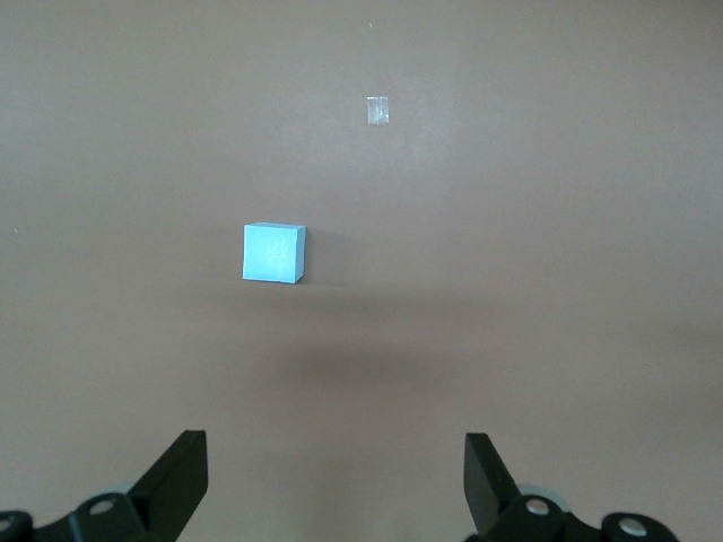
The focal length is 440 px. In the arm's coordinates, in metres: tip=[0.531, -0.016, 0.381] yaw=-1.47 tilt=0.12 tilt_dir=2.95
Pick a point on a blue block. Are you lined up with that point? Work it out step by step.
Blue block: at (272, 245)
Spot straight below the gripper: (366, 265)
Error right in the picture ≈ -0.101 m
Error up in the picture ≈ 0.032 m
Picture right, in the arm's axes = (cos(yaw), sin(yaw)) = (cos(-1.47), sin(-1.47)) = (0.101, -0.995)
Picture up, in the arm's axes = (-sin(yaw), cos(yaw)) = (0.995, 0.101)
Move = error right × picture right + error up × picture up = -0.101 × (0.101, -0.995) + 0.032 × (0.995, 0.101) = (0.022, 0.104) m
New position = tip + move = (0.531, -0.016) + (0.022, 0.104) = (0.553, 0.088) m
Distance to move = √(0.022² + 0.104²) = 0.106 m
Lined up (within 0.02 m)? 0.106 ≥ 0.02, so no
